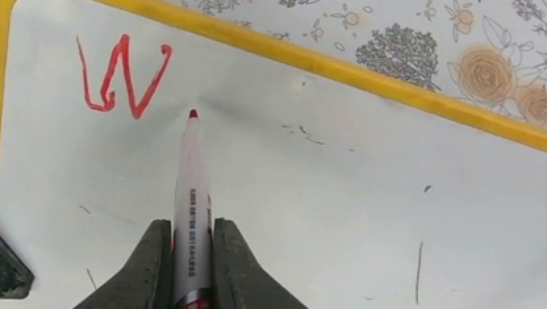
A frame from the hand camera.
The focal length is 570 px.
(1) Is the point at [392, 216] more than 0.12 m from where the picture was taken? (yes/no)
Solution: Yes.
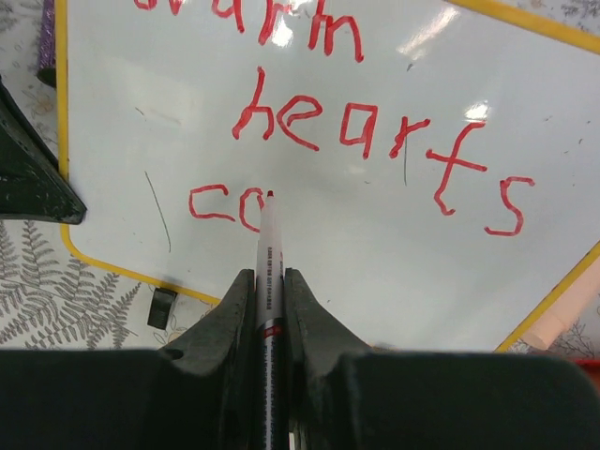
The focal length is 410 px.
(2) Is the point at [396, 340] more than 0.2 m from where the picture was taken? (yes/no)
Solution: Yes.
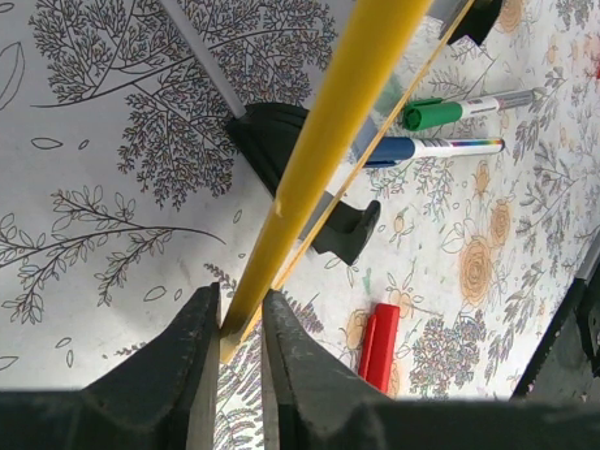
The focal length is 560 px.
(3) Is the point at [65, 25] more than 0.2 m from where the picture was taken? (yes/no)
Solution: No.
